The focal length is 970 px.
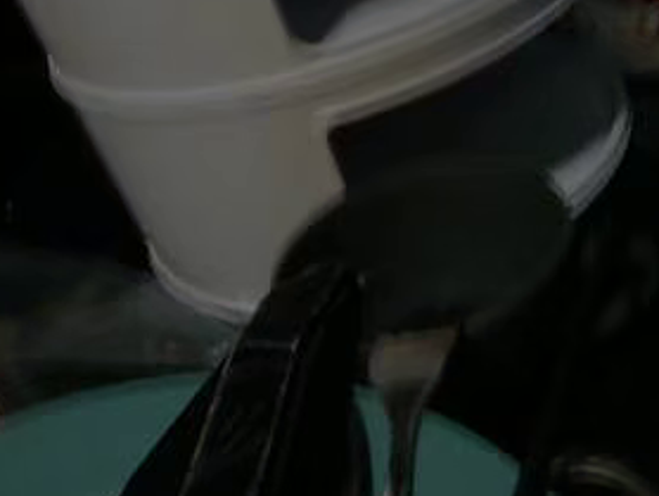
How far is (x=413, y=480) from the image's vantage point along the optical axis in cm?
21.3

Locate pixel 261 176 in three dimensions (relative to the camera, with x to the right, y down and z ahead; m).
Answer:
(-0.024, -0.027, 0.361)

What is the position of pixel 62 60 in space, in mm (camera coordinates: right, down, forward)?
(-99, -72, 382)

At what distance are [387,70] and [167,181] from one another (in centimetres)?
10.4

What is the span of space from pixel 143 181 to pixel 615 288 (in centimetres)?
19.1

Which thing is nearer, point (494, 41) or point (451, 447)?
point (451, 447)

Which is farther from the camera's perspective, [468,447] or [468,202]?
[468,202]

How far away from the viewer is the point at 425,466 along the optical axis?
8.43 inches

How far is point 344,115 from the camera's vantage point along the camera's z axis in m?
0.34

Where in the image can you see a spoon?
(420, 255)

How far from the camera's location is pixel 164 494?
0.08 m

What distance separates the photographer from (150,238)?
0.43m

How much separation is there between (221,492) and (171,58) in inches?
11.27

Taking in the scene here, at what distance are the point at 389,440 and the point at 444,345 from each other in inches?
1.28

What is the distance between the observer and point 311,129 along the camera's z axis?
1.123ft

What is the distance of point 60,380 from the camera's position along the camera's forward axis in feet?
1.22

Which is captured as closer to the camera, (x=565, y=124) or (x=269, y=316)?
(x=269, y=316)

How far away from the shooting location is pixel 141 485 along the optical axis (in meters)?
0.08
